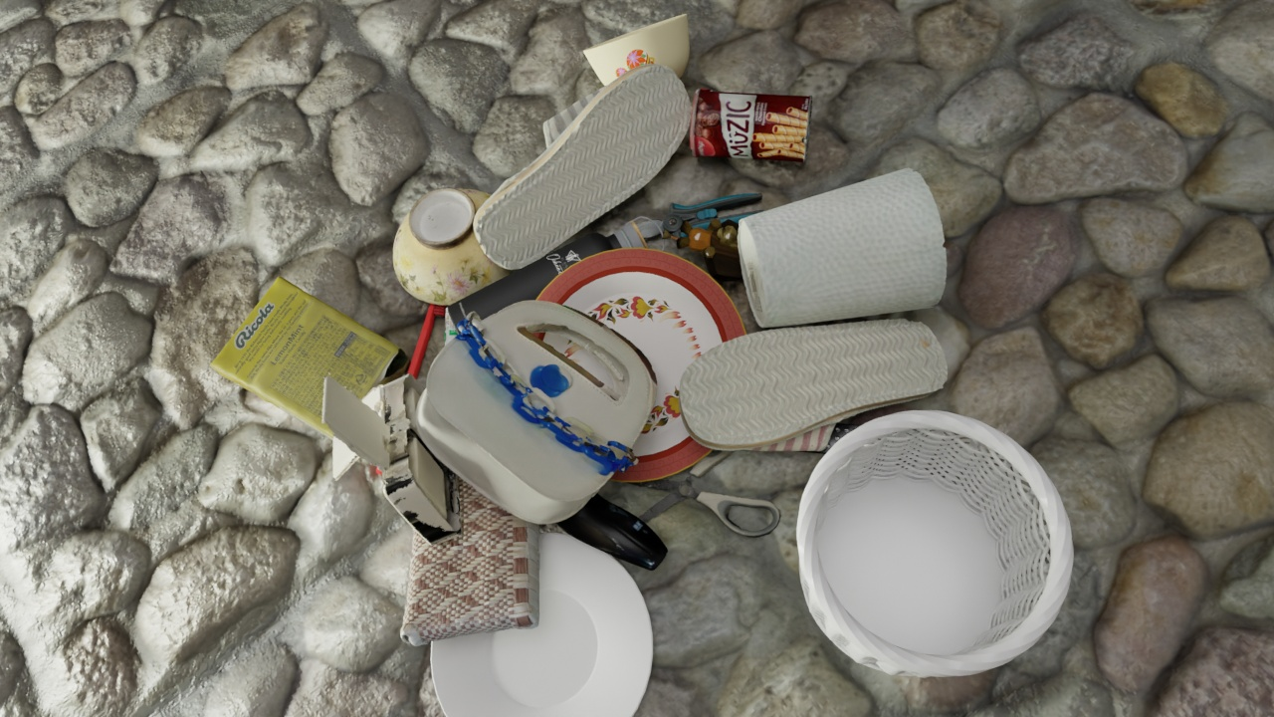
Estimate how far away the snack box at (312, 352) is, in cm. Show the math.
Opposite edges: (244, 319), (368, 392)
Actual size ≈ 15.2 cm
Size in pixels = √((368 − 244)² + (392 − 319)²) = 144 px
Focal length ≈ 910 px
Distance from the camera = focal length × actual size ÷ size in pixels = 910 × 15.2 ÷ 144 = 96.1 cm
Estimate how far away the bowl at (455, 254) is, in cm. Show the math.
Opposite edges: (449, 188), (449, 305)
Actual size ≈ 12.5 cm
Size in pixels = 305 − 188 = 117 px
Distance from the camera = focal length × actual size ÷ size in pixels = 910 × 12.5 ÷ 117 = 97.2 cm
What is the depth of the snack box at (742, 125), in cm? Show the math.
Opposite edges: (690, 121), (808, 130)
Actual size ≈ 12.5 cm
Size in pixels = √((808 − 690)² + (130 − 121)²) = 118 px
Distance from the camera = focal length × actual size ÷ size in pixels = 910 × 12.5 ÷ 118 = 96.4 cm
